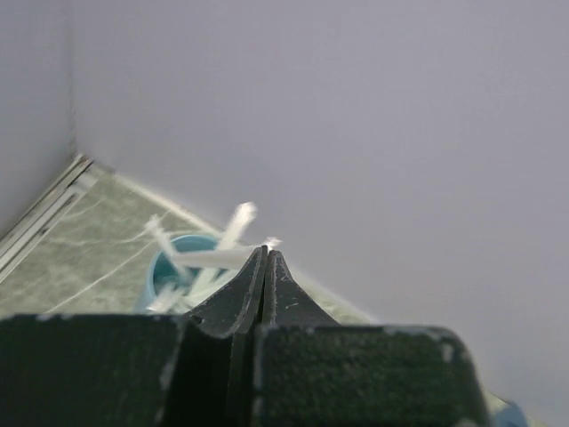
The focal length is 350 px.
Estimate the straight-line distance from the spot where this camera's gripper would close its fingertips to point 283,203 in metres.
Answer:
0.338

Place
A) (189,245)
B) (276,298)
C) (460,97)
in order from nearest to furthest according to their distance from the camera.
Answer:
1. (276,298)
2. (460,97)
3. (189,245)

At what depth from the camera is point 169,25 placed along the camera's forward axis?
34.0cm

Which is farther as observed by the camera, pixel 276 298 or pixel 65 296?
pixel 65 296

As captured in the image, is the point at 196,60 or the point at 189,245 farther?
the point at 189,245

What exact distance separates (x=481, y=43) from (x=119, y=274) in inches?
19.56

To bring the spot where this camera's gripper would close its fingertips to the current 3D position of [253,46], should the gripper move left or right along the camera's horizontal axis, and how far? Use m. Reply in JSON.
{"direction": "left", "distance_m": 0.022}

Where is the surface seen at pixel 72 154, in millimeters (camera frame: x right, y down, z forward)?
(-330, -96, 539)

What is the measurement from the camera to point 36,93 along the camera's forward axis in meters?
0.377

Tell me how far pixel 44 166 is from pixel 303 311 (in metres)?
0.526

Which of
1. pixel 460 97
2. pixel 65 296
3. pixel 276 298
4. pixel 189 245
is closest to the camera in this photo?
pixel 276 298

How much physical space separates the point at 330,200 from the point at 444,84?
195mm

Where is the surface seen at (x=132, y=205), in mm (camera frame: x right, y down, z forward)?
(-239, -17, 547)

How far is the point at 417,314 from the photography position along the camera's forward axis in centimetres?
58.5

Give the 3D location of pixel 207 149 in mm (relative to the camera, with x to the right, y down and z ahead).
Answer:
(-99, -87, 455)

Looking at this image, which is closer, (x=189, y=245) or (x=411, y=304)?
(x=189, y=245)

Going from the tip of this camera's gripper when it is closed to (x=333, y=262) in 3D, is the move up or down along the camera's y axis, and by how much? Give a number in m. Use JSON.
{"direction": "down", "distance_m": 0.057}

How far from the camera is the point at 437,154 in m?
0.349

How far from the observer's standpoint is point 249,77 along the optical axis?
1.165 ft

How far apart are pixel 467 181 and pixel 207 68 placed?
29.6 centimetres

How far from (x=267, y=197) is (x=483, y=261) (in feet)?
0.964

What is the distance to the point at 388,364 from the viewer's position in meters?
0.031

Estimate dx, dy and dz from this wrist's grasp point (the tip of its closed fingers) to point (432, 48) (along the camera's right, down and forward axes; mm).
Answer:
(127, -153, 131)

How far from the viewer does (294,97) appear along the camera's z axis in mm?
355

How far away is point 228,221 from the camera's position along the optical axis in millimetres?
567

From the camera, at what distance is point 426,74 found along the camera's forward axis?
11.65 inches

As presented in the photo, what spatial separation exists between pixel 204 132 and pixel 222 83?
0.081 metres
